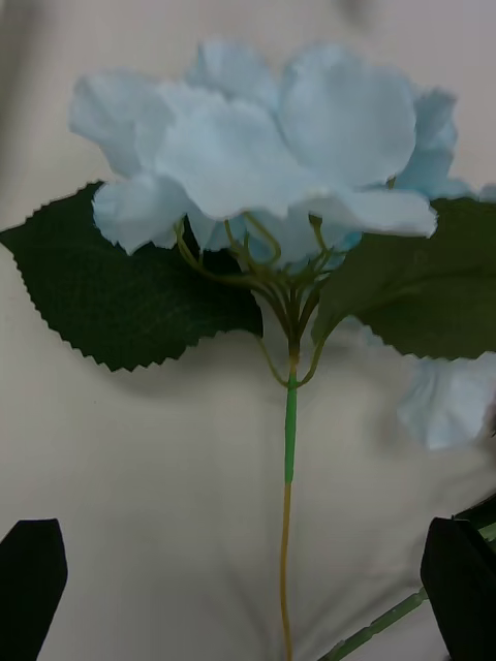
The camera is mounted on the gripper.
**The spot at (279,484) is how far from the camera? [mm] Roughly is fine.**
Approximately 206 mm.

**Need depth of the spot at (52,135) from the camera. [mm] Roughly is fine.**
Approximately 171 mm.

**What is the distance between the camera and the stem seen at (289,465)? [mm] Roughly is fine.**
Approximately 196 mm.

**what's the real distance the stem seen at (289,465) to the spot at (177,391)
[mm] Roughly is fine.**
Approximately 65 mm.

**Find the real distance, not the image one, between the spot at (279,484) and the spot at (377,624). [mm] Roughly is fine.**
Approximately 96 mm.

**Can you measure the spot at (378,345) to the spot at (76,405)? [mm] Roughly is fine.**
Approximately 148 mm.

